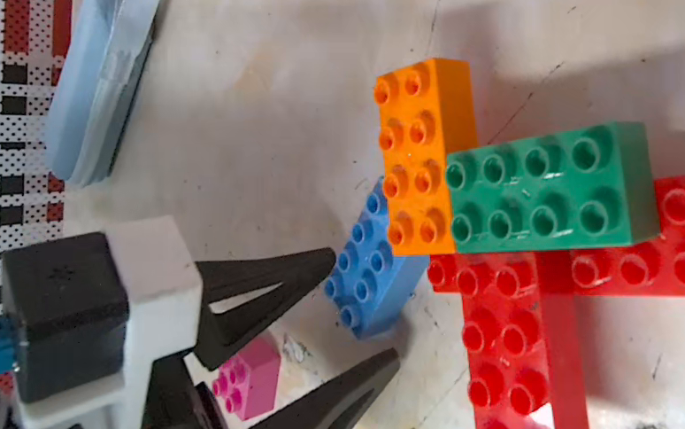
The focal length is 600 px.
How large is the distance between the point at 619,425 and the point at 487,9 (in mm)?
149

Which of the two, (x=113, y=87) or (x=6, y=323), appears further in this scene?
(x=113, y=87)

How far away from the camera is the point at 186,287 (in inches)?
7.31

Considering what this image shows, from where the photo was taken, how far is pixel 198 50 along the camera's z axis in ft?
1.379

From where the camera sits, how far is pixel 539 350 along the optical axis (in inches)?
7.06

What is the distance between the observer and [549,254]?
178mm

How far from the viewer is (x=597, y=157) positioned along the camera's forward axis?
0.495 feet

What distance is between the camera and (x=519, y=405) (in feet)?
0.606

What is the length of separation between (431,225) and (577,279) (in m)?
0.050

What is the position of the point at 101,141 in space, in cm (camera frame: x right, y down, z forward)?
(-19.0, -5.9, 52.3)

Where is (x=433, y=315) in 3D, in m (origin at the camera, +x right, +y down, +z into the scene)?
(0.041, 0.040, 0.262)

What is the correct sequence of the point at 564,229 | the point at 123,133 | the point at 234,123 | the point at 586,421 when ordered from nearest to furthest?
the point at 564,229, the point at 586,421, the point at 234,123, the point at 123,133

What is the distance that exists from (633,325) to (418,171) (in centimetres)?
8.6

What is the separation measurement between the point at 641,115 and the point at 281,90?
0.212 meters

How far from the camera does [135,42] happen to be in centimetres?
46.2

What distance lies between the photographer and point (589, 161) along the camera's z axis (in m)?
0.156

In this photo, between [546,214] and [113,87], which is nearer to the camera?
[546,214]

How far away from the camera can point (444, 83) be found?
0.199 metres

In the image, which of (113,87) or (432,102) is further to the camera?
(113,87)

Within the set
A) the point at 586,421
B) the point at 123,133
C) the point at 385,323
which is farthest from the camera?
the point at 123,133

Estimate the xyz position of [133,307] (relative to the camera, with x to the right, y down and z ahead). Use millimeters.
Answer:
(-55, 22, 179)

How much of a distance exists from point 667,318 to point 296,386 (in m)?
0.217

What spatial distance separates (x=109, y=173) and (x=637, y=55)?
1.585 feet
